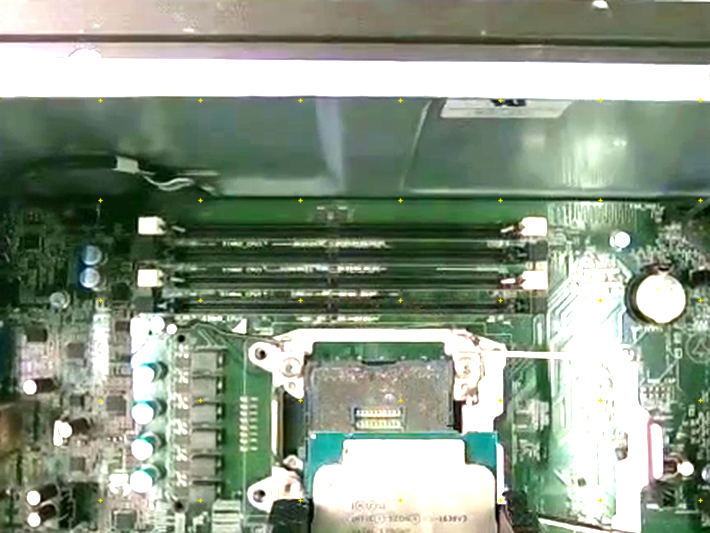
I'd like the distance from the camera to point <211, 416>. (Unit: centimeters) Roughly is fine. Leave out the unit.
25
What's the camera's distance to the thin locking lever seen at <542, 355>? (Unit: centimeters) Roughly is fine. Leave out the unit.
26
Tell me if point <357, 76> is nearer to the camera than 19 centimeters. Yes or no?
Yes
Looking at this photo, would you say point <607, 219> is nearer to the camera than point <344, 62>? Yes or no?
No
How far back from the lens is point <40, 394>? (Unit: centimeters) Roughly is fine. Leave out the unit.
26
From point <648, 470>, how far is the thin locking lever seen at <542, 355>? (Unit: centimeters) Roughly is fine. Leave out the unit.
6
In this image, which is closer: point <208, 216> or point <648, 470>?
point <648, 470>
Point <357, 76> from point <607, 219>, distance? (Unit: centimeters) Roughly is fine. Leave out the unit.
18
